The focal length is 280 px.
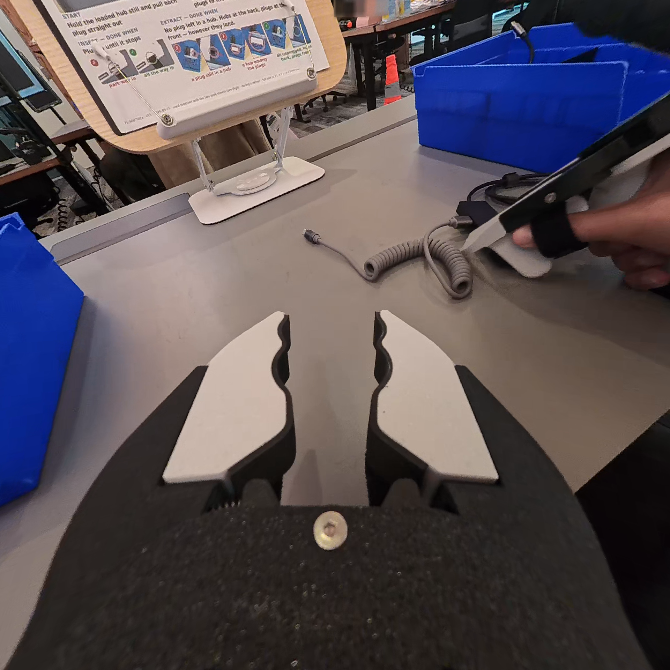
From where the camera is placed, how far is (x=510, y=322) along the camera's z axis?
0.697 ft

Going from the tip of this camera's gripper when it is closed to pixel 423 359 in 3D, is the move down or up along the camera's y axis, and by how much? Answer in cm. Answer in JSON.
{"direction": "down", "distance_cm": 1.8}

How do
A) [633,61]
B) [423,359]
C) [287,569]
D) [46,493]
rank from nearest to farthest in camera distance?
1. [287,569]
2. [423,359]
3. [46,493]
4. [633,61]

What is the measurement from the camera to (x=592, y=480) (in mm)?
157

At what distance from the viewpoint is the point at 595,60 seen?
1.285 feet

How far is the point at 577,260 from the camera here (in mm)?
241

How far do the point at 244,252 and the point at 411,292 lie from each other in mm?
223

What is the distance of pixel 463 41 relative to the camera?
7.304 ft

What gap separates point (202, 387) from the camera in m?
0.084

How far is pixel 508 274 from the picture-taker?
246 millimetres

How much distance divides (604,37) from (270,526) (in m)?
0.655

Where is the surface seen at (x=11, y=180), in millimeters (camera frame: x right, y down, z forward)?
(-1806, -862, 1568)

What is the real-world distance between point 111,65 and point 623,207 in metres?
0.491

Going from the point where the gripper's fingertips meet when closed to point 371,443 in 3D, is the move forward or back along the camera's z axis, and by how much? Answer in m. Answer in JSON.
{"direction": "back", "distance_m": 0.069}

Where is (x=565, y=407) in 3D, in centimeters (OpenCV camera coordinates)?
(13.6, 4.3, 16.6)

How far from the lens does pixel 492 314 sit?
0.722ft

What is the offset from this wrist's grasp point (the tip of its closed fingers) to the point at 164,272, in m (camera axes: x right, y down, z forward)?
(-0.221, -0.072, 0.223)

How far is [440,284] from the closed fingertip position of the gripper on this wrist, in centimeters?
15.1

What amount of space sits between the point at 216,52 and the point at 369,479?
1.586 ft

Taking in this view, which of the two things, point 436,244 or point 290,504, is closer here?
point 290,504

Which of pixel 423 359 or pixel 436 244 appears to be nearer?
pixel 423 359

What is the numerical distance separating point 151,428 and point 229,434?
20 mm

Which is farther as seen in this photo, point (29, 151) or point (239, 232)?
point (29, 151)

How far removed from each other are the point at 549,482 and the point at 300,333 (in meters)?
0.204

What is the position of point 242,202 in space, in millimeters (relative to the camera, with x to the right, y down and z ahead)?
(-151, -217, 460)

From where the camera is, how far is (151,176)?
4.972 ft

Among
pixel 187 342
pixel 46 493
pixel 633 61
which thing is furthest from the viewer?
pixel 633 61
